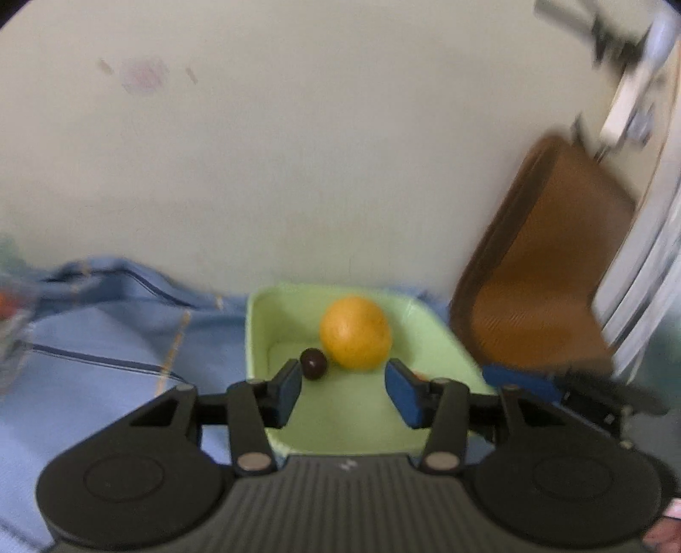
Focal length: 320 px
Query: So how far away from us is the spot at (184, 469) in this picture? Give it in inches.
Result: 2.0
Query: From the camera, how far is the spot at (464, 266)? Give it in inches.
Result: 13.7
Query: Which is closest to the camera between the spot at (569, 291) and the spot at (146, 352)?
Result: spot at (146, 352)
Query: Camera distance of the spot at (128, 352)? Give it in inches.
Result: 7.7
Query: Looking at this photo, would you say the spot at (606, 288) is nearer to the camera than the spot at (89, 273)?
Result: No
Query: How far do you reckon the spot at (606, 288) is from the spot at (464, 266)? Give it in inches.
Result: 15.9
